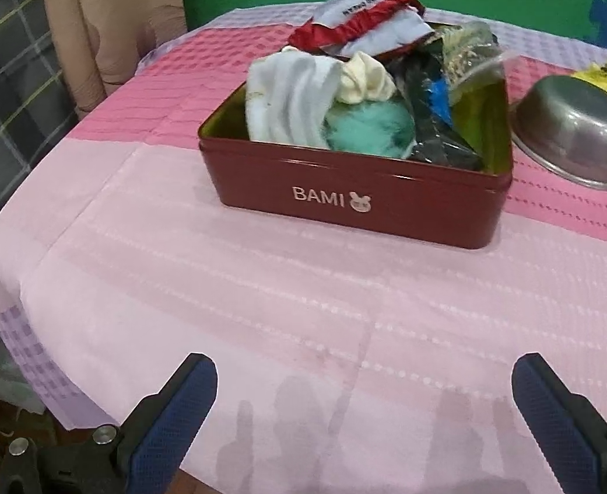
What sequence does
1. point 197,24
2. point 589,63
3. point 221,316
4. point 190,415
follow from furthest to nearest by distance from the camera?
point 197,24
point 589,63
point 221,316
point 190,415

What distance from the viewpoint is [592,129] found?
0.594 feet

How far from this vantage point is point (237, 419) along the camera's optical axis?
0.471 feet

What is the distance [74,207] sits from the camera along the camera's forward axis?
0.265 meters

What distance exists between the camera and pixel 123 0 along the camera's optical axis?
1.512 ft

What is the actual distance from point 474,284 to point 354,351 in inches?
2.77

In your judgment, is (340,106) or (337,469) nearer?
(337,469)

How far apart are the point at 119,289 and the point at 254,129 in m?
0.125

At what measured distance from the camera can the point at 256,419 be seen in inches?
5.61

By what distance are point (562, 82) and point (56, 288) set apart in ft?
1.357

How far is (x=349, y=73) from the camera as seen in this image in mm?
211

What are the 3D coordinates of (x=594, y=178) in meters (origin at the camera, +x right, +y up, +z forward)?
(0.206, 0.051, 0.192)

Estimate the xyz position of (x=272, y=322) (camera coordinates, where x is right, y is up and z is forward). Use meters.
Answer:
(-0.016, -0.036, 0.172)

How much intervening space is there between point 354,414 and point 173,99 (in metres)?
0.351

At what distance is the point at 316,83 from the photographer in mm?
190

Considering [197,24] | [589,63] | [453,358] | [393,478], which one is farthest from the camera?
[197,24]

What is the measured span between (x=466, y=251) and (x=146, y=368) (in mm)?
181

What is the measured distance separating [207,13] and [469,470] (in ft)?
2.686

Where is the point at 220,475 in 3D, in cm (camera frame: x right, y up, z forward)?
(-3.9, -9.6, 12.9)

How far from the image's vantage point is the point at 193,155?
27.3 centimetres

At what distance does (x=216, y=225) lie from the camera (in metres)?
0.219

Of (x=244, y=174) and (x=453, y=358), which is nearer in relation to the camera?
(x=453, y=358)

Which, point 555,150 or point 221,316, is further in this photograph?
point 555,150
